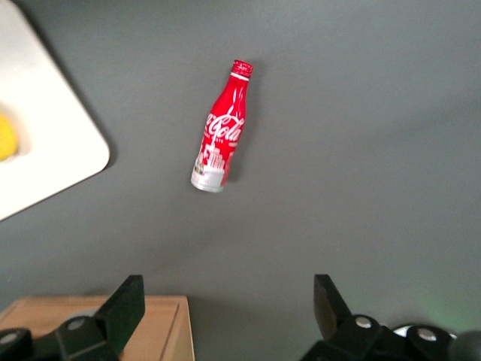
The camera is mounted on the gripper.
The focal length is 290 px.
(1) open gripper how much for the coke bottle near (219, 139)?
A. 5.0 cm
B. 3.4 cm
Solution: A
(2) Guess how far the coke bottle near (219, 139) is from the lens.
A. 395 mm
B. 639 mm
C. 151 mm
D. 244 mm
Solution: A
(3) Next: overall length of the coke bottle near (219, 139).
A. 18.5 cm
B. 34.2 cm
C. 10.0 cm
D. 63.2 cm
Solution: A
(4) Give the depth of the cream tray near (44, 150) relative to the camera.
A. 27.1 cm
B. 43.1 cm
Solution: B
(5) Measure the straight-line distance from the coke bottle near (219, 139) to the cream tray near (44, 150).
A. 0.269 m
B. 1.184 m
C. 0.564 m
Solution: A
